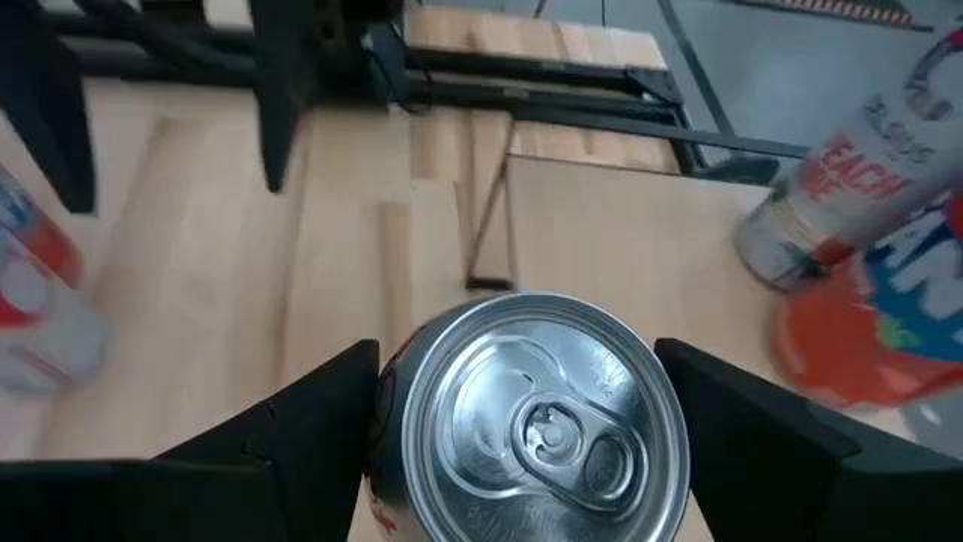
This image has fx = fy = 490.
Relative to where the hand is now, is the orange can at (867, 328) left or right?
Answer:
Right.
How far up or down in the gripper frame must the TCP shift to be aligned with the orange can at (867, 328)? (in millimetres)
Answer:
You'd move 34 mm down.
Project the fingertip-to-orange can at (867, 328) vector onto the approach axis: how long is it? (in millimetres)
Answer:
Around 81 mm to go.
